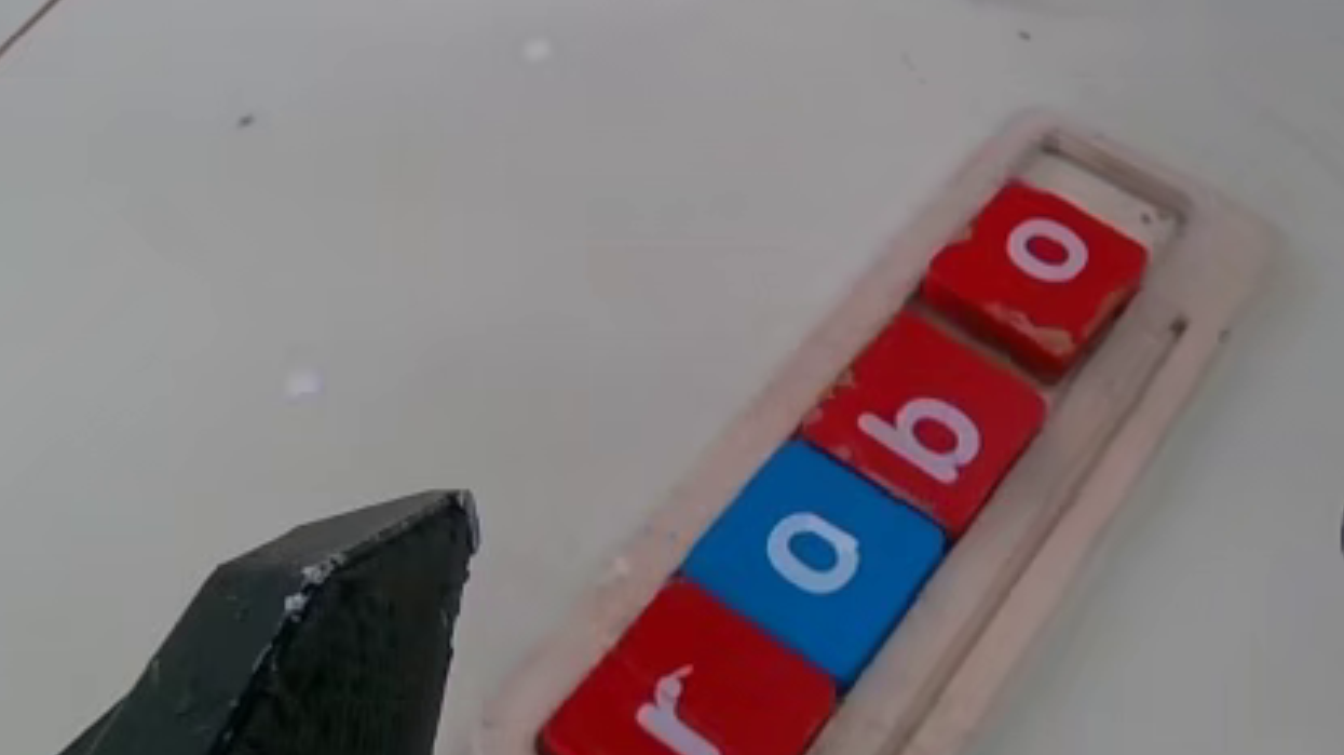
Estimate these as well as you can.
Judging by the image, how wide do you think the blue block at pixel [814, 552] is, in cm?

3.1cm

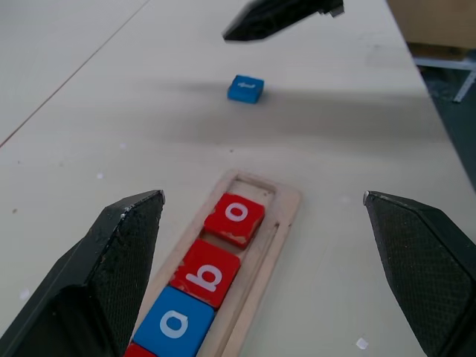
Judging by the image, how wide do you think the red tile at pixel [205, 273] is, in cm?

3.0cm

